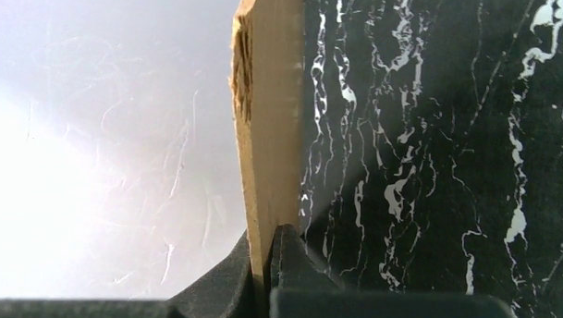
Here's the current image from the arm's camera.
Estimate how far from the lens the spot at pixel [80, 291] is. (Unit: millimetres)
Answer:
531 millimetres
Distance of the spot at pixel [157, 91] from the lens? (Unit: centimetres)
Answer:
58.4 centimetres
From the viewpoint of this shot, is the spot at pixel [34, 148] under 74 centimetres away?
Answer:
yes
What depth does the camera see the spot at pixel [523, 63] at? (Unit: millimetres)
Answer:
303 millimetres
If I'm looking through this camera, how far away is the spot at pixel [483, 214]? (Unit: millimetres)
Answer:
322 millimetres
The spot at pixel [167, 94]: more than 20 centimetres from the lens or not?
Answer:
yes
